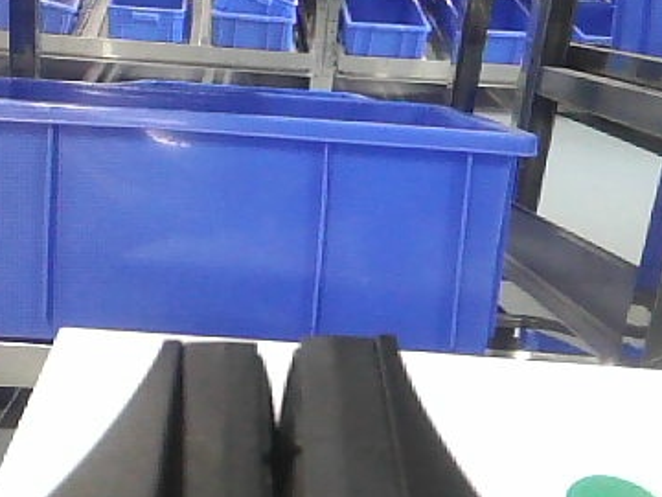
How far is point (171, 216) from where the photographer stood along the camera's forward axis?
2.012 feet

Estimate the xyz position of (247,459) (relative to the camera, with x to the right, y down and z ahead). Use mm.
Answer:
(-9, 21, 94)

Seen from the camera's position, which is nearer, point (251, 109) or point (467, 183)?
point (467, 183)

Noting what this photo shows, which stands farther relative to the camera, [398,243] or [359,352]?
[398,243]

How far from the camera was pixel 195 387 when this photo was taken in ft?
0.343

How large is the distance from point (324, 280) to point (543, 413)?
176 millimetres

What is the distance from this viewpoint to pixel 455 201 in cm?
62.6

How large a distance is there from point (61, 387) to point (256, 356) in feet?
1.304

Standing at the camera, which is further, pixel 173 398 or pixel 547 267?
pixel 547 267

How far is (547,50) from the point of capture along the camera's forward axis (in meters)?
1.265

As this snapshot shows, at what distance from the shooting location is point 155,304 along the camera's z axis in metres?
0.632

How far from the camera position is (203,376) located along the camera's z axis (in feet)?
0.349

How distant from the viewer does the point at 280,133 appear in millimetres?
599

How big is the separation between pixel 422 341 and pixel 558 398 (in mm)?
133

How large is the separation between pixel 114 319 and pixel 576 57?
2.696 feet

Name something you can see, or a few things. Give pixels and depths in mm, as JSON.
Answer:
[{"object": "blue bin", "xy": [188, 219], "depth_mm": 615}]

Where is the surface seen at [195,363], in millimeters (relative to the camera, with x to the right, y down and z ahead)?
(-16, 14, 110)

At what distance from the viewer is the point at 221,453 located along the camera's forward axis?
9.4cm
